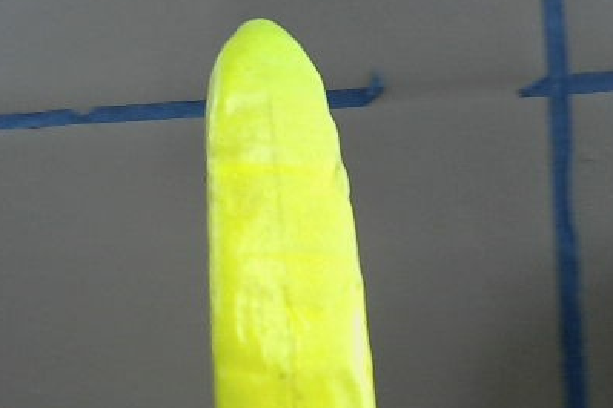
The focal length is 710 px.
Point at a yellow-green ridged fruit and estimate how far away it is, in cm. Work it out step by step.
Pixel: (292, 368)
Edges: (210, 293), (361, 283)
Size in pixels = √((361 − 210)² + (293 − 283)²) = 151 px
True size ≈ 2.6 cm
Depth = focal length × true size ÷ size in pixels = 710 × 2.6 ÷ 151 = 12.2 cm
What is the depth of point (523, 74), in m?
0.355
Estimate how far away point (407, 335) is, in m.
0.358
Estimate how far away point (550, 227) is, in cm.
34.3
